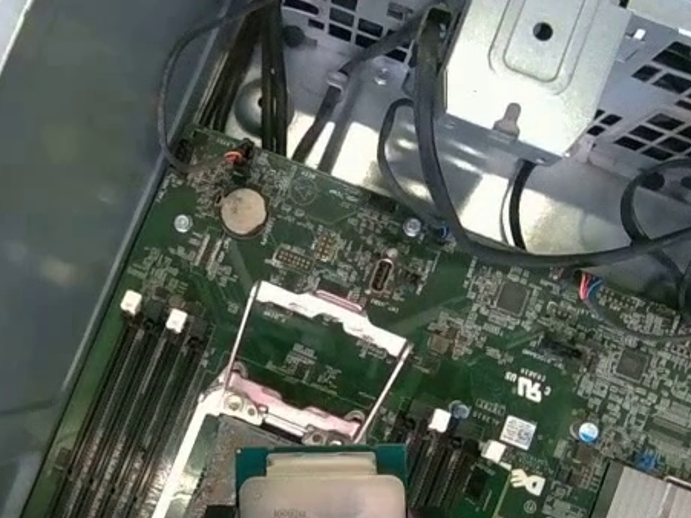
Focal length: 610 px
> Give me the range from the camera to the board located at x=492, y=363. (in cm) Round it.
Around 27cm.
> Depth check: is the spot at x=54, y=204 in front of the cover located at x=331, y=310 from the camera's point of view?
Yes.
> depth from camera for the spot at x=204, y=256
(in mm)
Around 264mm.
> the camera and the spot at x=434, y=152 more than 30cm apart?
No.
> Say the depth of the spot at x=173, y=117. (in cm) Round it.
Around 26cm.
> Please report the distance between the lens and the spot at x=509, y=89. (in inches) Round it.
Around 8in.
